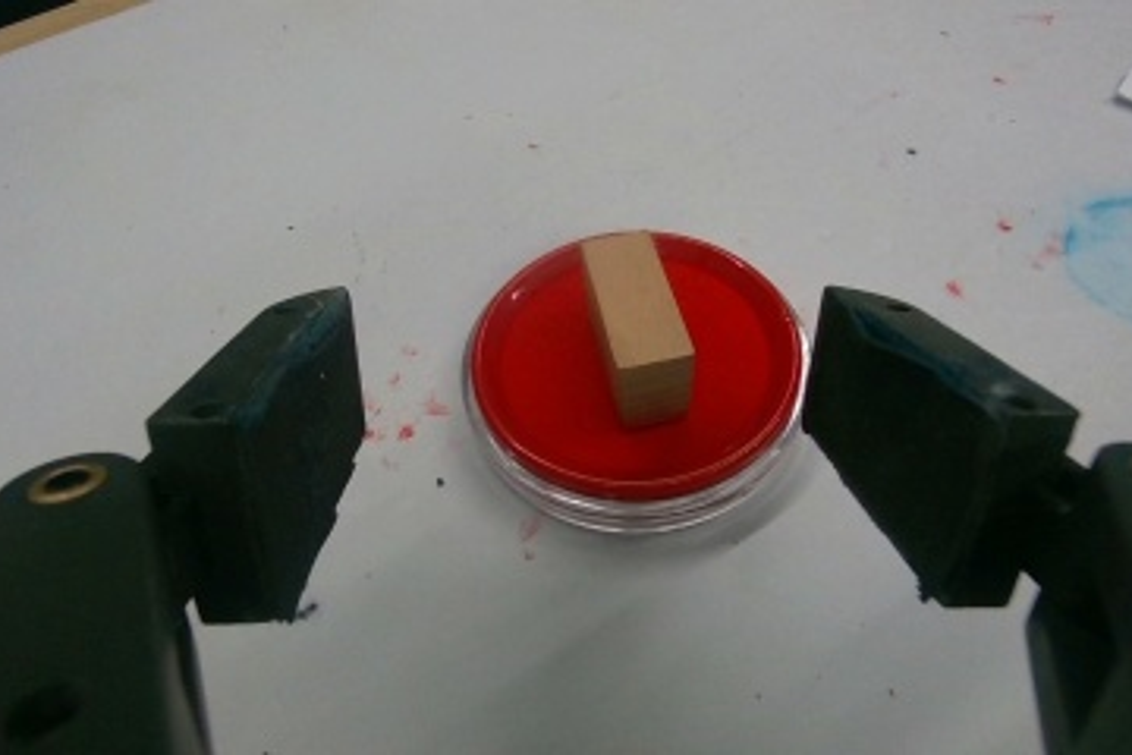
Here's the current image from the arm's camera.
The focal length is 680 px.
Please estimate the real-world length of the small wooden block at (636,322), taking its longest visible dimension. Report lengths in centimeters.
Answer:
Approx. 4.1 cm.
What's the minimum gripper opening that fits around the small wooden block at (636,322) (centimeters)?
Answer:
Approx. 1.6 cm.
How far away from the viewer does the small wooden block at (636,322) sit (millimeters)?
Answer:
Approx. 133 mm.
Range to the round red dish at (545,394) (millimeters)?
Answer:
Approx. 153 mm.
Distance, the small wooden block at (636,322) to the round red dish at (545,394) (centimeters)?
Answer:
Approx. 3.1 cm.
